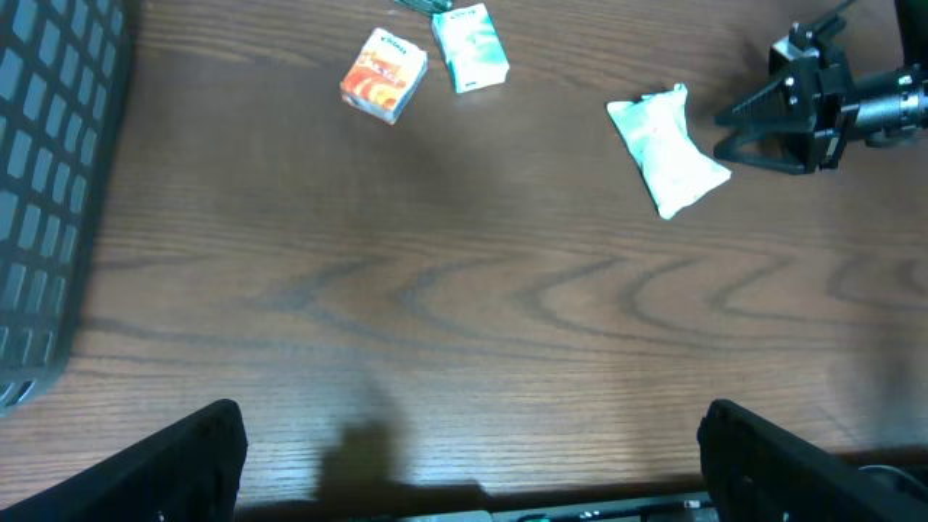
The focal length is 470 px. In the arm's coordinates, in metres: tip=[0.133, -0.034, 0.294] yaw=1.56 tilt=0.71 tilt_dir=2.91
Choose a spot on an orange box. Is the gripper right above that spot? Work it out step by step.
Orange box: pixel (382, 80)
Spot straight below the gripper: (392, 388)
Error right in the picture ≈ -0.025 m
Error up in the picture ≈ 0.263 m
Picture right, in the arm's axes = (cos(yaw), sin(yaw)) = (cos(1.56), sin(1.56)) = (0.011, 1.000)
Picture up, in the arm's axes = (-sin(yaw), cos(yaw)) = (-1.000, 0.011)
Move = error right × picture right + error up × picture up = -0.025 × (0.011, 1.000) + 0.263 × (-1.000, 0.011) = (-0.263, -0.022) m
Goal = tip + move = (0.133, -0.034) + (-0.263, -0.022) = (-0.130, -0.056) m
Distance to move = √((-0.263)² + (-0.022)²) = 0.264 m
Lined up (within 0.02 m)? 0.264 ≥ 0.02, so no
